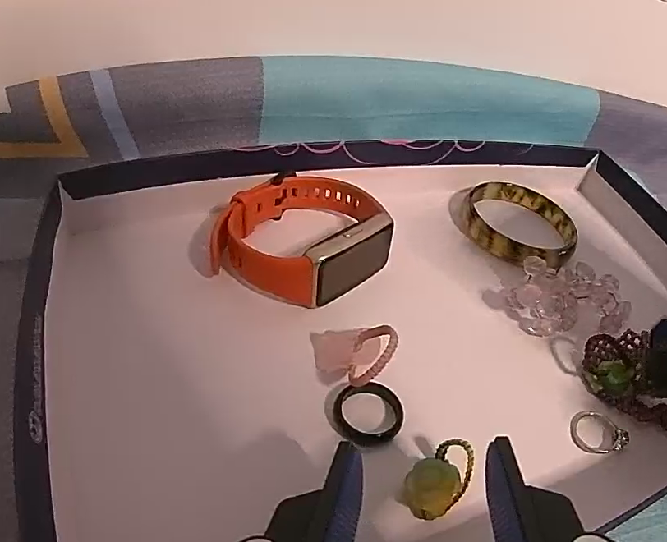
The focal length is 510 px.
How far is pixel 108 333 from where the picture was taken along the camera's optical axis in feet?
0.541

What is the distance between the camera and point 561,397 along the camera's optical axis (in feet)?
0.555

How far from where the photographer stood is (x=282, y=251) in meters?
0.206

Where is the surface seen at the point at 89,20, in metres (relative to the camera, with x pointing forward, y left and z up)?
(0.221, 0.133, 0.133)

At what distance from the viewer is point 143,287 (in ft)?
0.599

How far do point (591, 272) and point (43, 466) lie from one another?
0.792 ft

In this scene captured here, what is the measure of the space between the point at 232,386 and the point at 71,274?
8.5 cm

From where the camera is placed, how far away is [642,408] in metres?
0.164

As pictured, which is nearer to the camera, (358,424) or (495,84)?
(358,424)

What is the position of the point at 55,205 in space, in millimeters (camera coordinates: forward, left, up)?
(179, 112, 28)

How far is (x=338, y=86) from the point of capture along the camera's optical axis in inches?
10.83

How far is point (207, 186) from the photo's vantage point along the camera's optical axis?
0.212 metres

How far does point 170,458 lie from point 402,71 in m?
0.247

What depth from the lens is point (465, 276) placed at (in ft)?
0.690

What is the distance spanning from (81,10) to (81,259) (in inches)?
5.42

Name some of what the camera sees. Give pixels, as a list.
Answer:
- orange rubber smartwatch (300, 253)
- pale pink ring (359, 353)
- thin silver ring (597, 434)
- smooth mottled amber bangle (523, 224)
- small green pendant ring (437, 483)
- glossy black band ring (367, 415)

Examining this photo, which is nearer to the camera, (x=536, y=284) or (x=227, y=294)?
(x=227, y=294)

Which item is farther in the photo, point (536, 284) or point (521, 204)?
point (521, 204)
